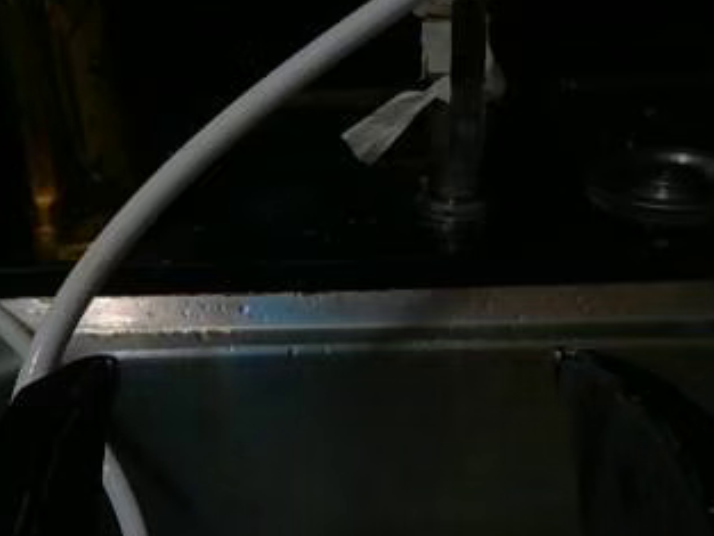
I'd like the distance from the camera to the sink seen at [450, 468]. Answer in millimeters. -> about 445 millimeters
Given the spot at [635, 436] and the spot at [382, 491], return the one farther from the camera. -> the spot at [382, 491]
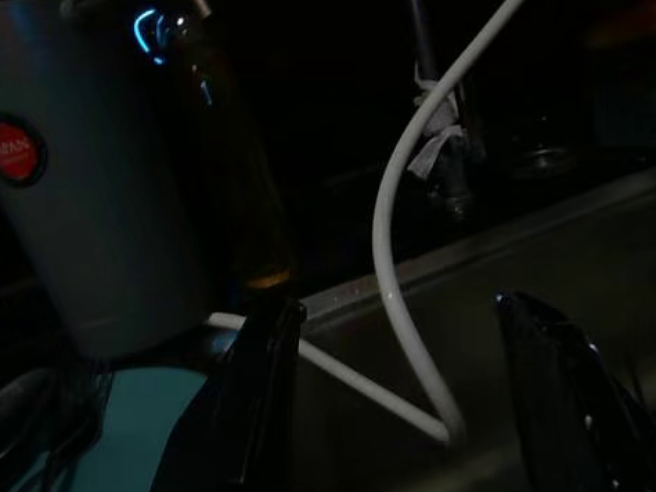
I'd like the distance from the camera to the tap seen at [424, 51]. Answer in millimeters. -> about 495 millimeters
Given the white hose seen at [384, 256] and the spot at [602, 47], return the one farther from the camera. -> the spot at [602, 47]
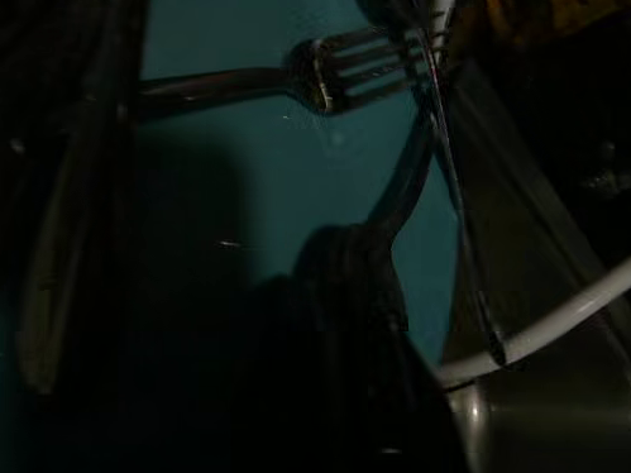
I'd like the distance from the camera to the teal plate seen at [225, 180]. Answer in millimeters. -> about 105 millimeters
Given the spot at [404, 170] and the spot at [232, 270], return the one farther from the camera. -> the spot at [404, 170]
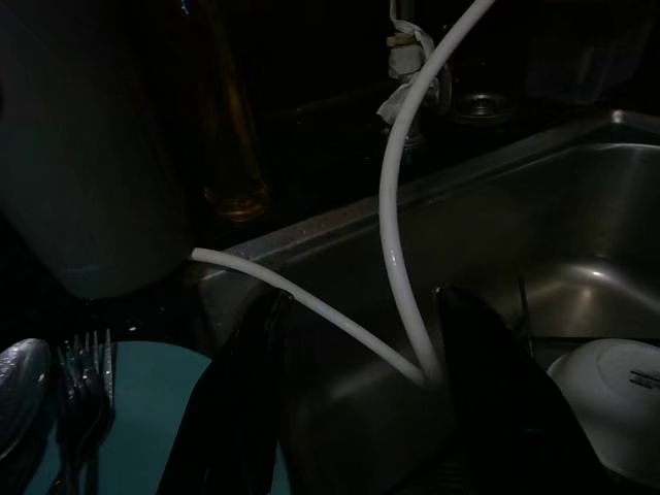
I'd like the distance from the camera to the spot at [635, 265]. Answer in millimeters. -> about 500 millimeters
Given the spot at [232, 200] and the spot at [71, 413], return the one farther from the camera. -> the spot at [232, 200]
